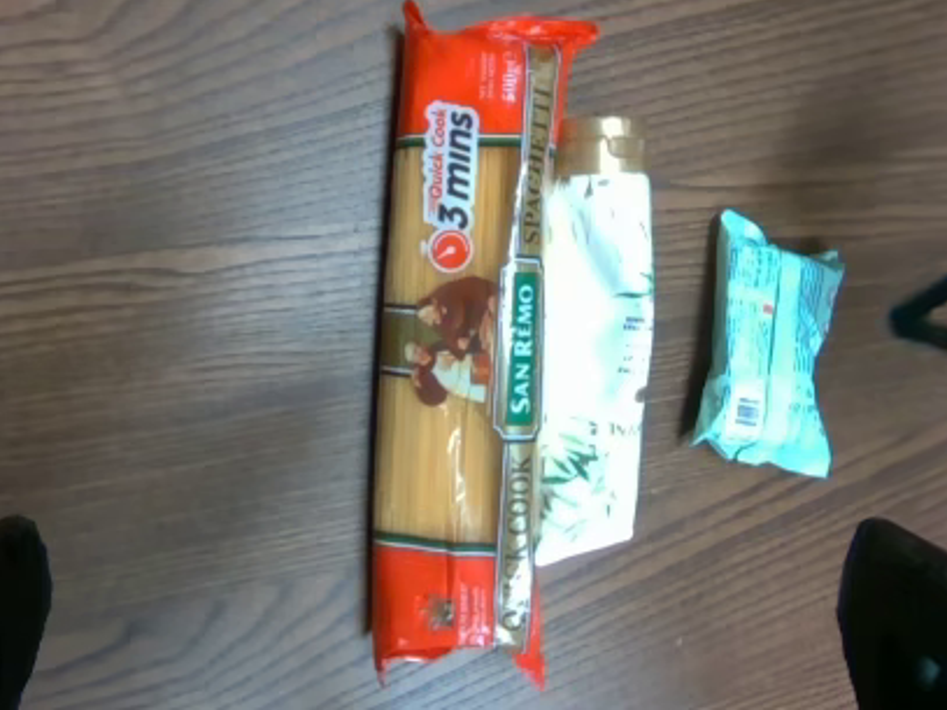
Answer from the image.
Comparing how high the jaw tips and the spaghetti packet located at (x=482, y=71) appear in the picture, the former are lower.
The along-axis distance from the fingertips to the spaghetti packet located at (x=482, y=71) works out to 27 cm.
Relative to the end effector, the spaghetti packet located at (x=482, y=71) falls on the right.
